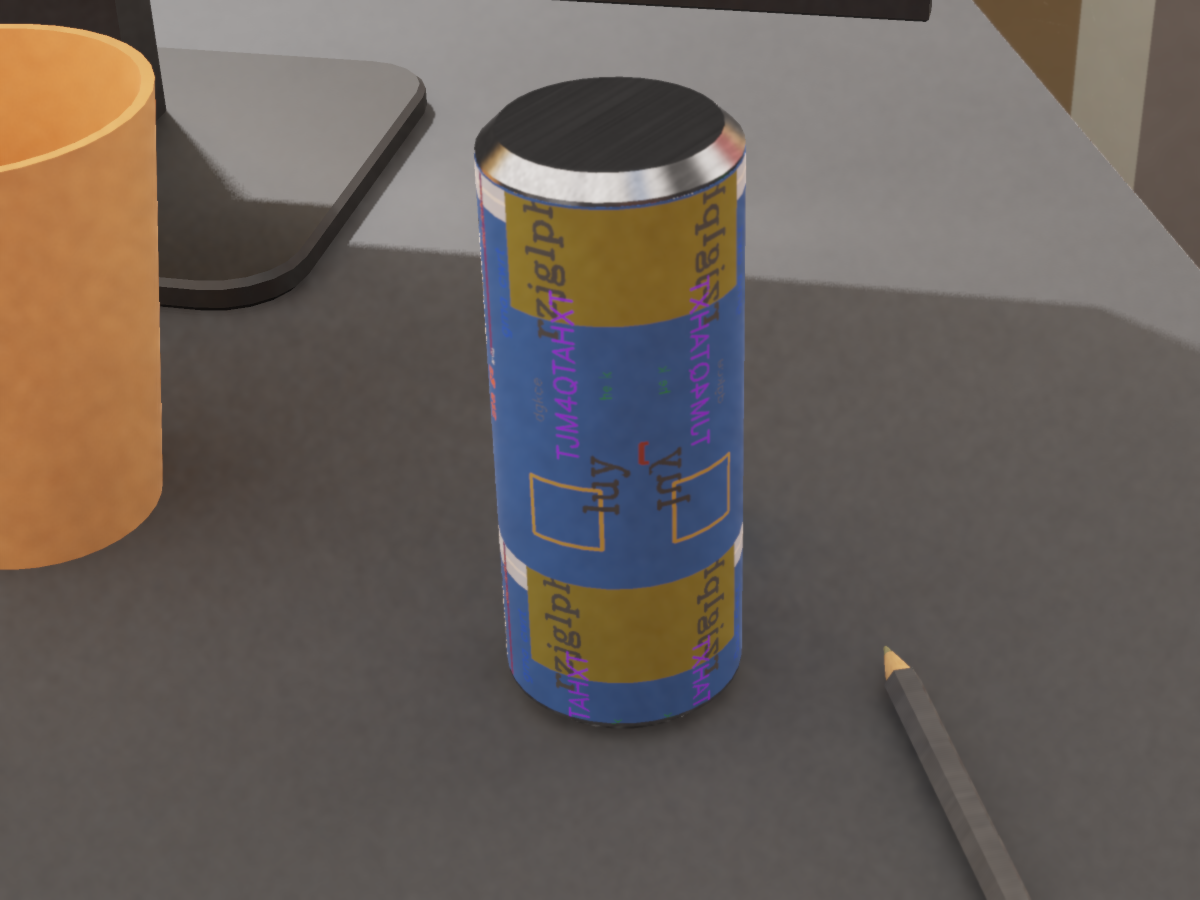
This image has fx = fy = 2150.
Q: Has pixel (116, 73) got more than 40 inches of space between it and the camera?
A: no
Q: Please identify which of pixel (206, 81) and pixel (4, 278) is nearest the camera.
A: pixel (4, 278)
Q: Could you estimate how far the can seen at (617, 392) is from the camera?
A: about 16.5 inches
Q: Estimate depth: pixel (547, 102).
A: about 16.8 inches
